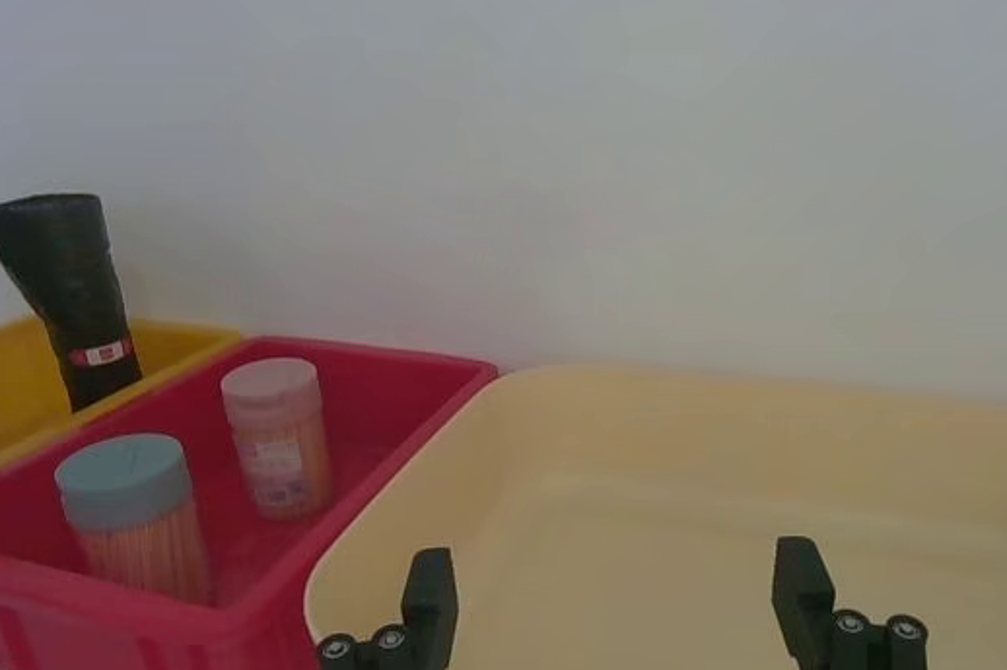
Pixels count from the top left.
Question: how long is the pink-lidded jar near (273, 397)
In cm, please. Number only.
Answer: 8.9

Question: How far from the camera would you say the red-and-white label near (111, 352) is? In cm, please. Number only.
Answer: 45.9

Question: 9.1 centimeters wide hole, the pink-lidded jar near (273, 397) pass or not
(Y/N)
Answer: Y

